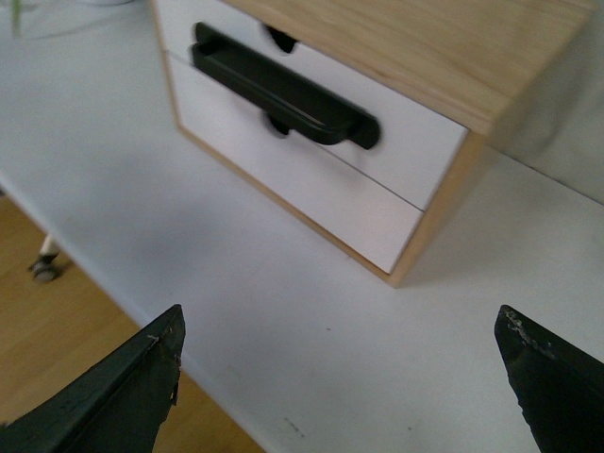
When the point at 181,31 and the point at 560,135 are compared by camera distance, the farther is the point at 560,135.
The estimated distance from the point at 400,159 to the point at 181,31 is 10 inches.
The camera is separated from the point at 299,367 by 13 inches.
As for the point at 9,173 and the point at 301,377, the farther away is the point at 9,173.
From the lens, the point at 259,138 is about 15 inches away.
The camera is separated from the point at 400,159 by 11 inches.
